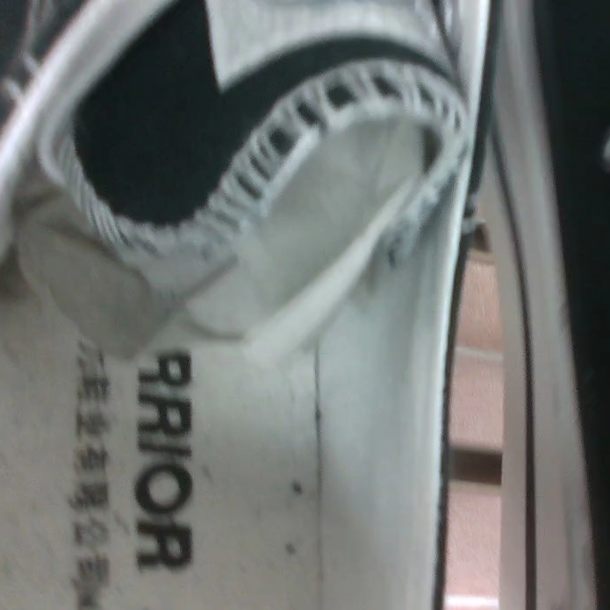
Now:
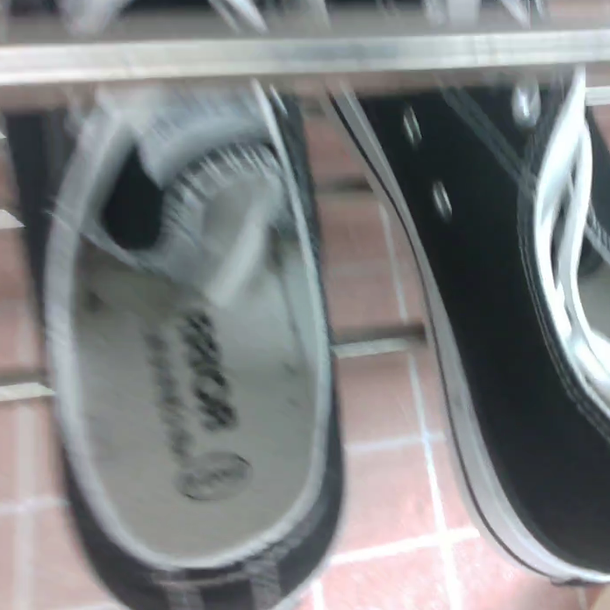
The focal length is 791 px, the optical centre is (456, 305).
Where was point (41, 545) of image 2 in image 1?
out of view
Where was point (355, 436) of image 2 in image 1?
hidden
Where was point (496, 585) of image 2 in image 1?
out of view
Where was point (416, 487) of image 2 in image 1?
out of view
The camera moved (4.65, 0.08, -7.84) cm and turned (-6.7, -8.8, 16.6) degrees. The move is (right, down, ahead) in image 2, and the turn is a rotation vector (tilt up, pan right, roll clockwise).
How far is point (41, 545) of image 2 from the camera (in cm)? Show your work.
In image 1: out of view, so can't triangulate
Depth by eye ≈ 27.2 cm
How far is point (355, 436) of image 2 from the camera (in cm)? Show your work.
In image 1: hidden, so can't triangulate
Depth by eye ≈ 30.7 cm
